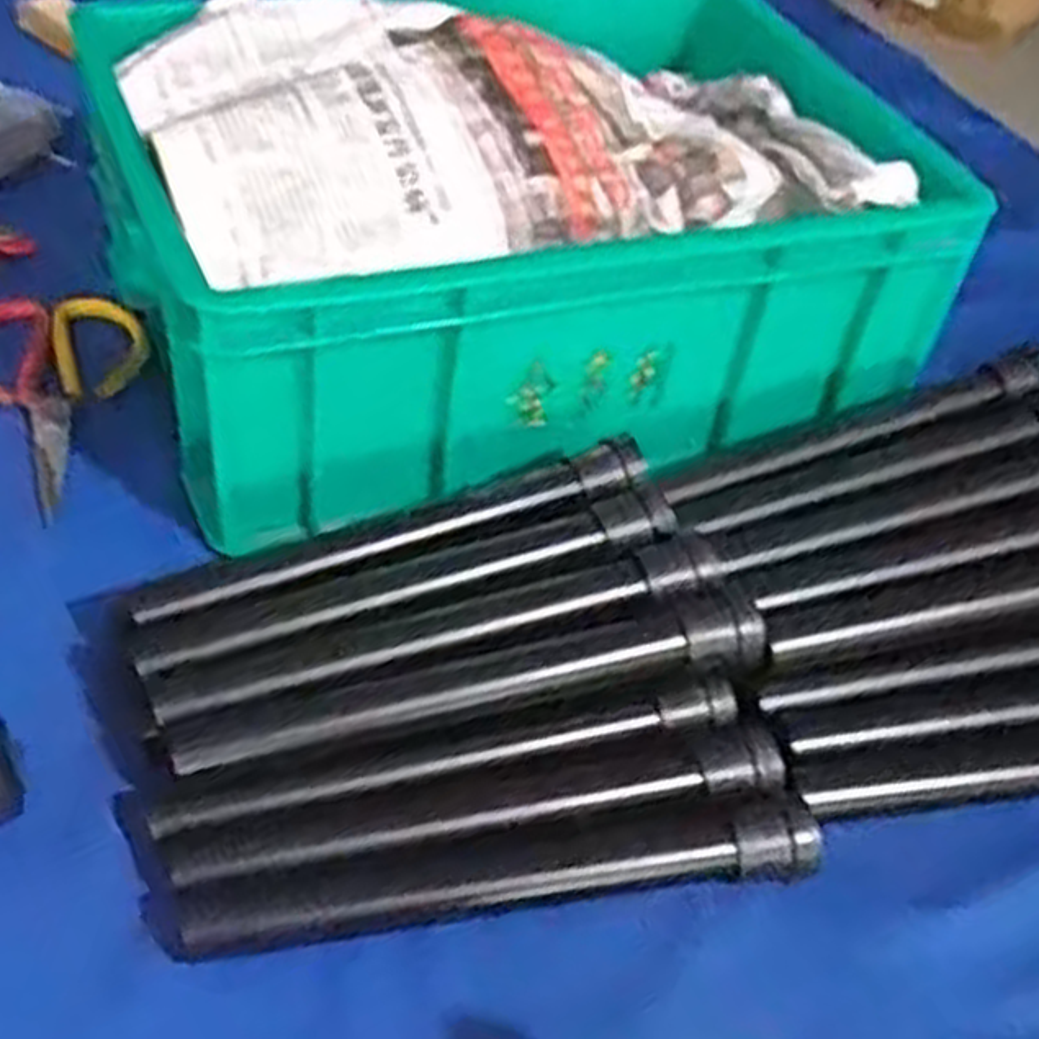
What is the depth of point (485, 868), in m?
0.479
